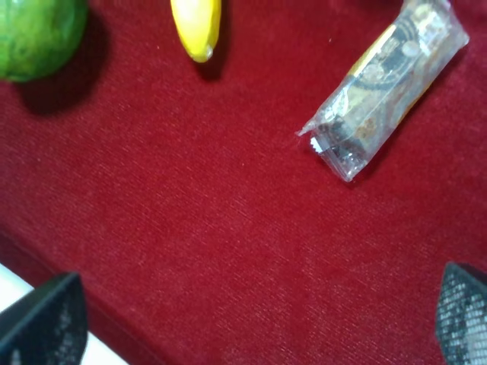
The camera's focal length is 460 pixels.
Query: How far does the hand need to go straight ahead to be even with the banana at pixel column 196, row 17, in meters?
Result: roughly 0.22 meters
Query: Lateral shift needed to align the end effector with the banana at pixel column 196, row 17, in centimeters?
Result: 3 centimeters to the left
